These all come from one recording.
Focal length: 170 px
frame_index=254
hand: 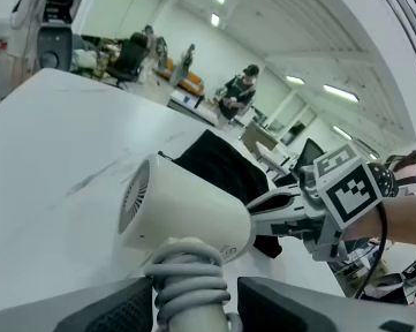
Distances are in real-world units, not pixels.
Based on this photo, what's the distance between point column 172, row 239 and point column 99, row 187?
Roughly 5.4 inches.

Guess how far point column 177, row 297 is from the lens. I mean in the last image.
About 2.8 inches from the camera.

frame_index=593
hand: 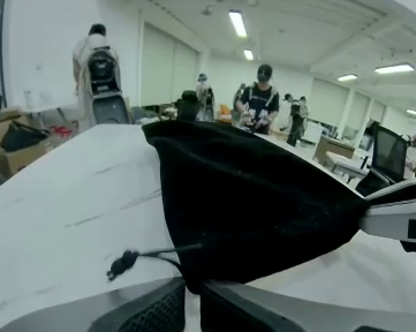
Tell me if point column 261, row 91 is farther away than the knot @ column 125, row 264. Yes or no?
yes

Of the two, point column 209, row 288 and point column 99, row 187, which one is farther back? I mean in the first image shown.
Point column 99, row 187 is the farther one.

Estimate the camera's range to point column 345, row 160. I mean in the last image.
The camera is 74.2 inches from point column 345, row 160.

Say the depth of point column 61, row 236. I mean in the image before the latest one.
The depth is 4.6 inches.

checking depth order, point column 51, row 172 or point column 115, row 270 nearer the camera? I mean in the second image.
Point column 115, row 270 is nearer.

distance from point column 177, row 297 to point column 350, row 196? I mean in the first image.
Approximately 7.8 inches.

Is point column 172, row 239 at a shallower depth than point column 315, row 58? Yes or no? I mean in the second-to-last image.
yes

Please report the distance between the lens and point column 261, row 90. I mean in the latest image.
Roughly 81.6 inches.

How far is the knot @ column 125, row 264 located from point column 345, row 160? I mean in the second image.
~98.5 inches

